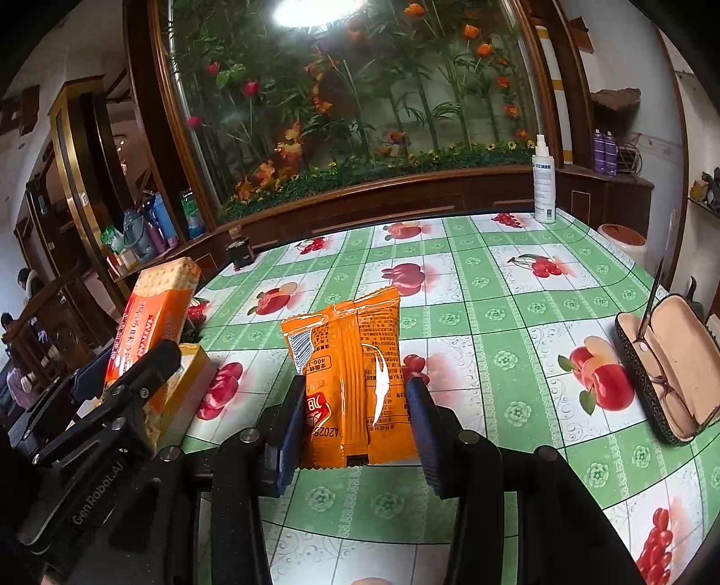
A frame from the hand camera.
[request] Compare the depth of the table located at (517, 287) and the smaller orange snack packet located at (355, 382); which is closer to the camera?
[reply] the smaller orange snack packet
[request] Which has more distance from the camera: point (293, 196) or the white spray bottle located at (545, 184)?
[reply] point (293, 196)
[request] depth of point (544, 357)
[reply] about 213 mm
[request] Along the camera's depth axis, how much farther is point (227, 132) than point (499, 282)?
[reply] about 767 mm
